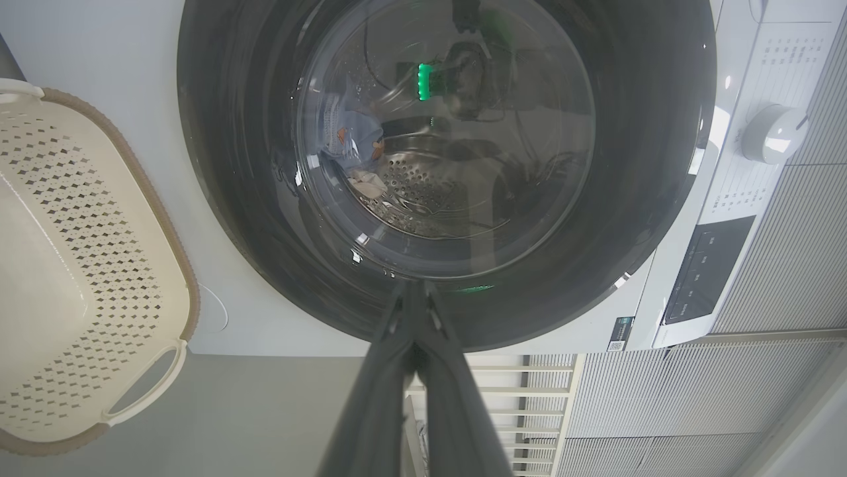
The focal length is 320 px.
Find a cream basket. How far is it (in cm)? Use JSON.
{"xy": [73, 279], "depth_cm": 36.5}
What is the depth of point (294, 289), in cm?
36.0
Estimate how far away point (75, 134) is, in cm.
29.9
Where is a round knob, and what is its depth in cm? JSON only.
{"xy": [771, 132], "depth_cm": 27.0}
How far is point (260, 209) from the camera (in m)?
0.327
